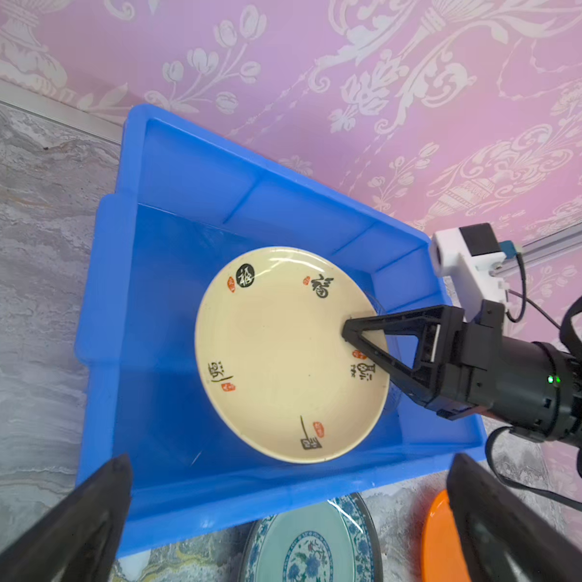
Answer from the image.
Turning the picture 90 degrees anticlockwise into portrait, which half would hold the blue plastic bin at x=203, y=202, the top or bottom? bottom
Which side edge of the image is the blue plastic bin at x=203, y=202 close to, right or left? left
